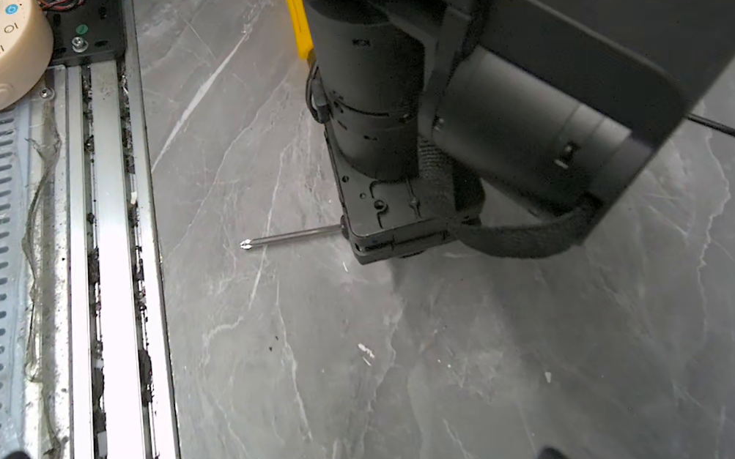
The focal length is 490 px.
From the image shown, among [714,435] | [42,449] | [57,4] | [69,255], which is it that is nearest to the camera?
[42,449]

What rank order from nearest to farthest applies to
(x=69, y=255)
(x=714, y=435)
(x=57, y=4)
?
(x=69, y=255) < (x=714, y=435) < (x=57, y=4)

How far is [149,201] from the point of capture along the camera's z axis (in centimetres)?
34.6

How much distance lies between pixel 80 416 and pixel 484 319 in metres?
0.264

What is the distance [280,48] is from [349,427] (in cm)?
29.3

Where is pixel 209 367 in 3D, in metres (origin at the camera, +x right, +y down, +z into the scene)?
(-0.103, 0.083, 0.310)

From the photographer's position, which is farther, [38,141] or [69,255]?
[38,141]

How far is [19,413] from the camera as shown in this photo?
276 mm

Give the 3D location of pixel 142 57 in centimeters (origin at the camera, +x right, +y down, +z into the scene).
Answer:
(-19.9, -14.3, 39.8)

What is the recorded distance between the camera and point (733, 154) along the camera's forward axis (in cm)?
43.9

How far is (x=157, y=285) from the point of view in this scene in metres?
0.323

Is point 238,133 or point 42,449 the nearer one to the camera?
point 42,449

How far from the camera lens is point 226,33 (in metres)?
0.422

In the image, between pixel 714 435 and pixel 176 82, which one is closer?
pixel 714 435

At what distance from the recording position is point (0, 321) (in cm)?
29.3

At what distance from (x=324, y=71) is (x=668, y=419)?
289 mm

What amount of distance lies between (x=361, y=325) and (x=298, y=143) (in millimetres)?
141

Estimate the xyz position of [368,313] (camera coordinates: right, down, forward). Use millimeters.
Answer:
(-2, 52, 341)

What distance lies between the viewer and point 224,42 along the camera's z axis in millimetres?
418

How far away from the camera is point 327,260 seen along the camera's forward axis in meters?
0.351

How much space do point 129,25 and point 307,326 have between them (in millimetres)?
308

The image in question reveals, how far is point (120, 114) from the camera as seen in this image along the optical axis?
0.373m

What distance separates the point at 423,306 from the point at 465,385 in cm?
5.1
